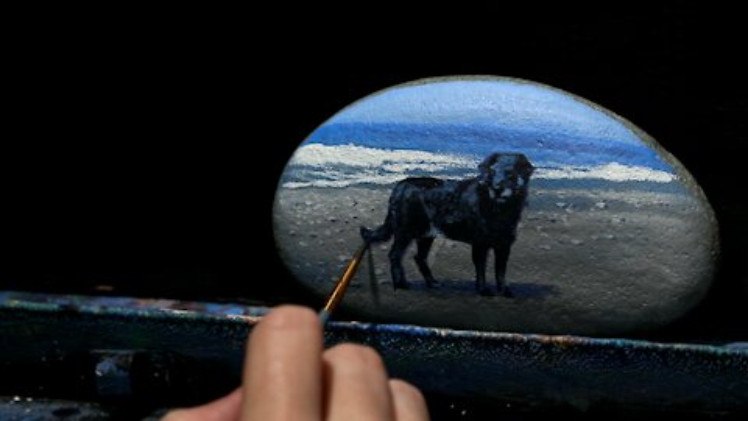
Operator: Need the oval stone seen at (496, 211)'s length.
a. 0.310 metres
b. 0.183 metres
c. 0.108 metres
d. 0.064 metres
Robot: c
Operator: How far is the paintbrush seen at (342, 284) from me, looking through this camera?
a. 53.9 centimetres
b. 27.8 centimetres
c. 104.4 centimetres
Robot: b
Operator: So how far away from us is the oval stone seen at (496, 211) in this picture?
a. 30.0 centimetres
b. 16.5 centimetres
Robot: a
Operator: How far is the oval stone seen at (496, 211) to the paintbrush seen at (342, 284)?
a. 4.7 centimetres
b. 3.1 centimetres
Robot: a
